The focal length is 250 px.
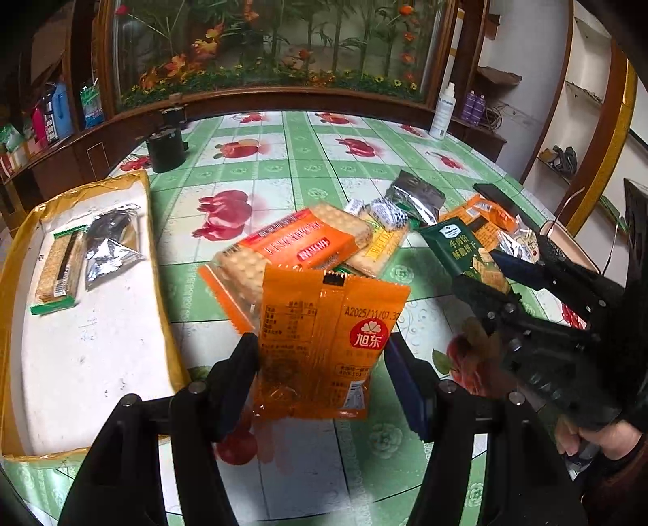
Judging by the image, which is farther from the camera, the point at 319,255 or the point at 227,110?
the point at 227,110

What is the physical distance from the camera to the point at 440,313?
19.0 centimetres

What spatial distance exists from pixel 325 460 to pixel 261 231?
0.521 ft

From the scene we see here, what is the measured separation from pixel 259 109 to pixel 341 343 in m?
1.267

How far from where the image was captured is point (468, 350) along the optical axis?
6.61 inches

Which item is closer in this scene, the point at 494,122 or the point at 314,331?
the point at 314,331

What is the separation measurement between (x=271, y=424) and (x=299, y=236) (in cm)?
12.4

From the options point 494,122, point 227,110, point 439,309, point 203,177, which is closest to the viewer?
point 439,309

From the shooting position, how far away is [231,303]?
0.142 meters

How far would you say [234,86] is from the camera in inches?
36.46

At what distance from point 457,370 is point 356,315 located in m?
0.111

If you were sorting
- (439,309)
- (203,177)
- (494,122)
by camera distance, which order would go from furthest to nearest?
(494,122)
(203,177)
(439,309)

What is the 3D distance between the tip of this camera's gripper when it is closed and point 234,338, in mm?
66

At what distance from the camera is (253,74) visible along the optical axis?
36.22 inches

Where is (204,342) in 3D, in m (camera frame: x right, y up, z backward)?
(-0.080, -0.048, -0.152)

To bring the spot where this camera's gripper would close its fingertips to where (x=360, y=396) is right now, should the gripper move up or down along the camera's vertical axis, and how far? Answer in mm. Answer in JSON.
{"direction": "down", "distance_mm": 33}

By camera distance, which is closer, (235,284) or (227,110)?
(235,284)

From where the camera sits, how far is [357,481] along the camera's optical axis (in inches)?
4.10

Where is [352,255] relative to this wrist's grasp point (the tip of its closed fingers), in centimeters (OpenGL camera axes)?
(2.4, 4.7, -6.2)

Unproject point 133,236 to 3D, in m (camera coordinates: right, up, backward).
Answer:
(-0.175, 0.033, -0.180)

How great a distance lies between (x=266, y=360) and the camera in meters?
0.113

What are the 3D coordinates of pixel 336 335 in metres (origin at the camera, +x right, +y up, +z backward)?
(0.007, -0.029, -0.112)

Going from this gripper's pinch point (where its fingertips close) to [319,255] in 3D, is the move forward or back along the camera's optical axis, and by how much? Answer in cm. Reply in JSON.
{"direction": "forward", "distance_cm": 2.8}

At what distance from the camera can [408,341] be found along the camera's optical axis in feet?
0.560

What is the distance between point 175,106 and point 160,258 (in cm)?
46.2

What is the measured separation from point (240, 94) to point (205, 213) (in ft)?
3.522

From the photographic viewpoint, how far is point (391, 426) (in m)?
0.128
